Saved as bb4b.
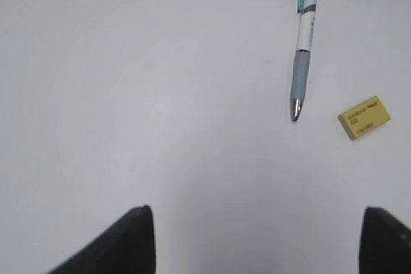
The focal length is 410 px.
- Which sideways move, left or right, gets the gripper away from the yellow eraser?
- Left.
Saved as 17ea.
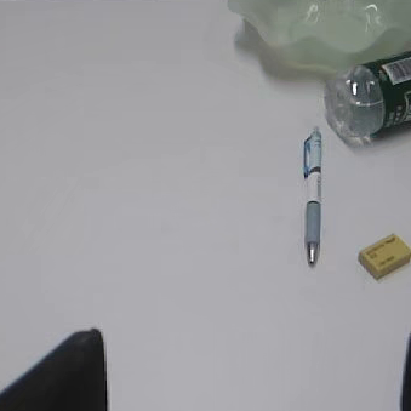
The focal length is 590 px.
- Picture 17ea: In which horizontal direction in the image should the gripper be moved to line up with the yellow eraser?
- Right.
